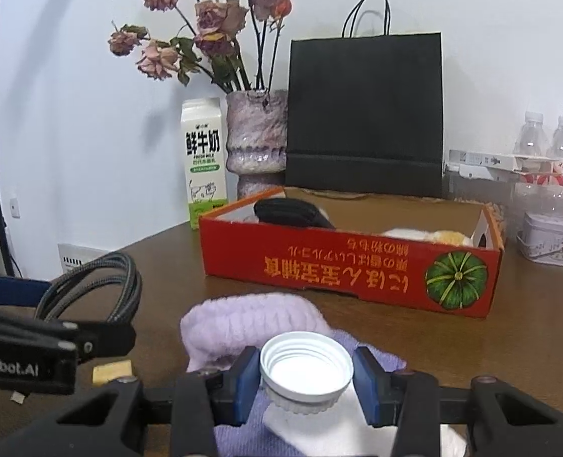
Q: Give me the depth of the white bottle at x=305, y=369. Round it. Say it as you would aloud.
A: Thirteen centimetres.
Q: Out of the point at x=48, y=118 and the point at x=351, y=151, which one is the farther away?
A: The point at x=48, y=118.
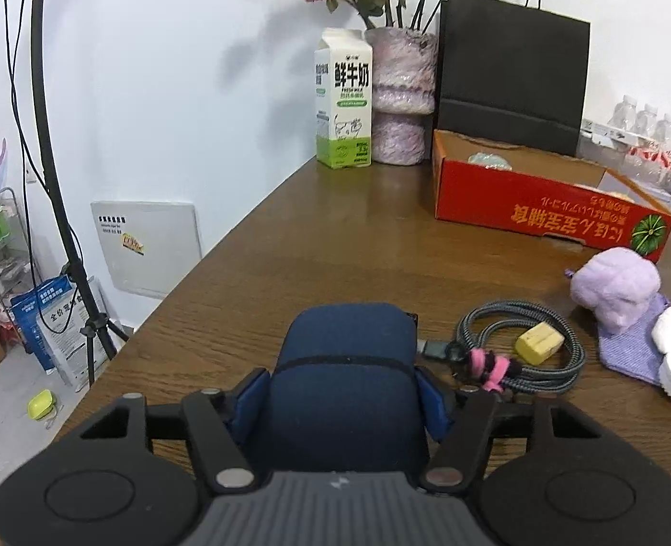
Q: Give me the depth of the blue case at x=345, y=374. Round it. Say it as you would aloud.
A: Thirteen centimetres.
Q: Out of the point at x=307, y=128 and the milk carton at x=344, y=100, which one is the farther away?
A: The point at x=307, y=128.
